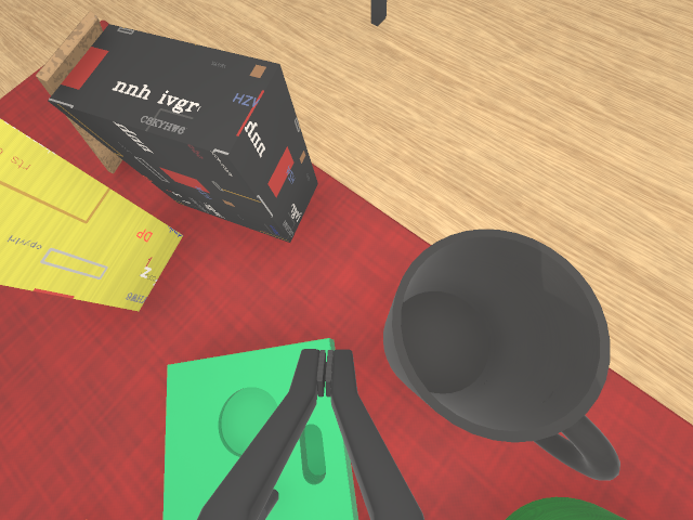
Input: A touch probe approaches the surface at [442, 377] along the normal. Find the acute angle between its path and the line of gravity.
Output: About 0°.
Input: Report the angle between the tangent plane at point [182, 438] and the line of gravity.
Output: About 90°.
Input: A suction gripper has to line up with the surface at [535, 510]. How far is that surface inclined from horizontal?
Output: About 84°.
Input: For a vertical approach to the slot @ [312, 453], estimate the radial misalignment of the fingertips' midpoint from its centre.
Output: About 52 mm.
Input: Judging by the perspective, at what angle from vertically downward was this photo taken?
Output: About 18°.
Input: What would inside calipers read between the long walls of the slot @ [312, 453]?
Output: About 13 mm.
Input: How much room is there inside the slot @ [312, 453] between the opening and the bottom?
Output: About 13 mm.
